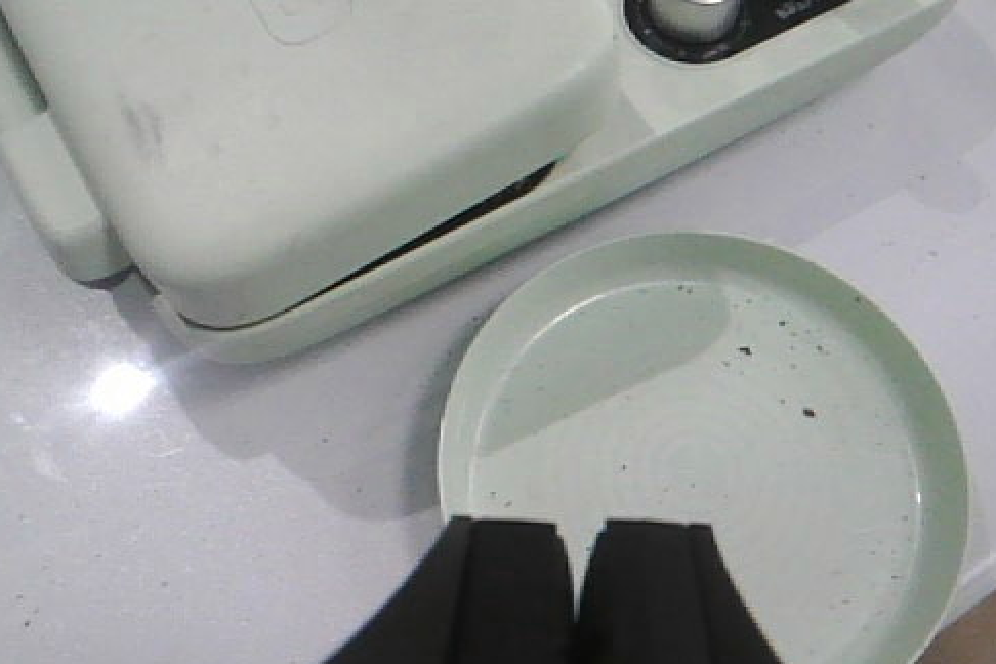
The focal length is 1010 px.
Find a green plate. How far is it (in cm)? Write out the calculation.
Location: (683, 378)
Edge pixels: (493, 317), (958, 564)
Size in the image = √((958 − 493)² + (564 − 317)²) = 527 px
Physical size ≈ 18.3 cm
Depth = focal length × physical size / size in the image = 1010 × 18.3 / 527 = 35.1 cm
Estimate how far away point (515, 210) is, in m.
0.346
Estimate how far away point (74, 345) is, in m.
0.376
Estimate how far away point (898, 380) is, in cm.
38.0
